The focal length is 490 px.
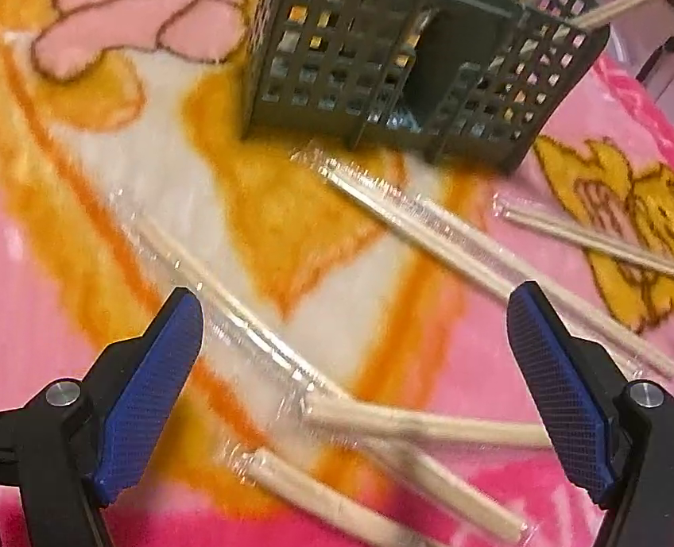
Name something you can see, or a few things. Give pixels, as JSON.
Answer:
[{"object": "dark green basket", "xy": [412, 52]}]

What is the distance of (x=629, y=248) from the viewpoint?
28.9 cm

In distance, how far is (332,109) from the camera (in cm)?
23.6

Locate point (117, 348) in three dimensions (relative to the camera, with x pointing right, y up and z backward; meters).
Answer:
(-0.044, -0.017, -0.092)

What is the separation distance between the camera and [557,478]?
0.184 metres

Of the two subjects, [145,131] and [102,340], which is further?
[145,131]

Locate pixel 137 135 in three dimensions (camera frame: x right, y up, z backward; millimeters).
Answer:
(-94, 62, -210)

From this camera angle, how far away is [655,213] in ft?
1.127

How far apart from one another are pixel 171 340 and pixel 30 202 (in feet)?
0.395

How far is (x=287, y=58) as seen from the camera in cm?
20.6

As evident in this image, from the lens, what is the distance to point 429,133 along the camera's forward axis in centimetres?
25.9

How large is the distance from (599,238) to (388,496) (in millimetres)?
216

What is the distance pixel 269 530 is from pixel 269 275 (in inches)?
3.93

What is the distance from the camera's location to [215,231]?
0.652ft

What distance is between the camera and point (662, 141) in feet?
1.419

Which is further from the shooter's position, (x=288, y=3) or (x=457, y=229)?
(x=457, y=229)

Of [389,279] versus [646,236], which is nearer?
[389,279]

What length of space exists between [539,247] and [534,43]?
0.375 ft
